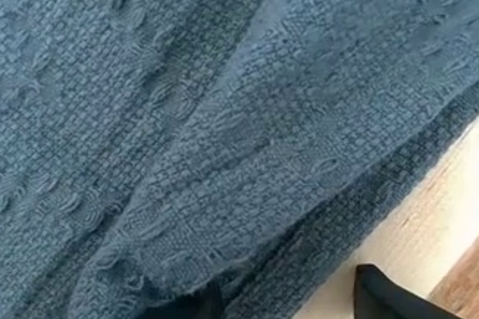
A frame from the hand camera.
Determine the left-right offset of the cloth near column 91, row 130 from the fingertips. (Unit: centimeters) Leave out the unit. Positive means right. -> -4.2
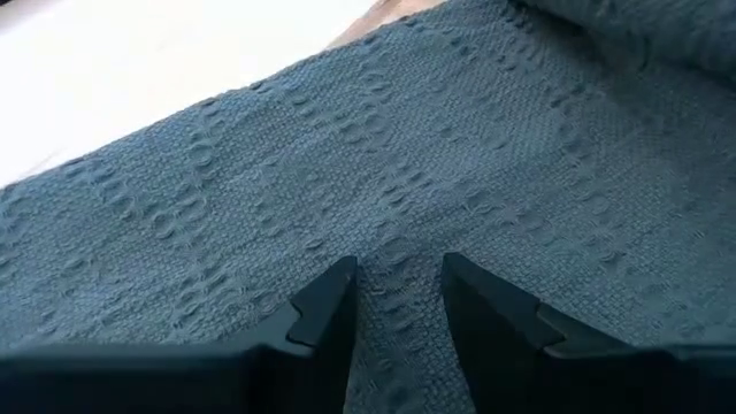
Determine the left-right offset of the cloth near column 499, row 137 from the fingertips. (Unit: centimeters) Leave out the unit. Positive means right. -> 3.4
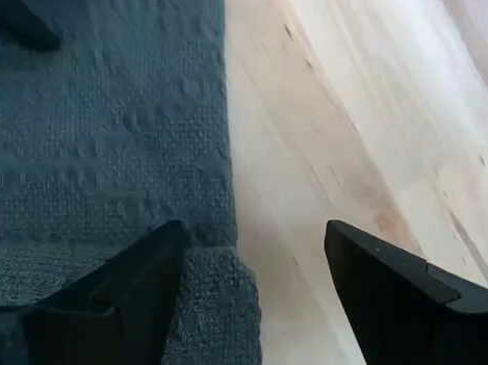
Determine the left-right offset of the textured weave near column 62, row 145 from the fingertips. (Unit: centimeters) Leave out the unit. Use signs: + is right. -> -7.2
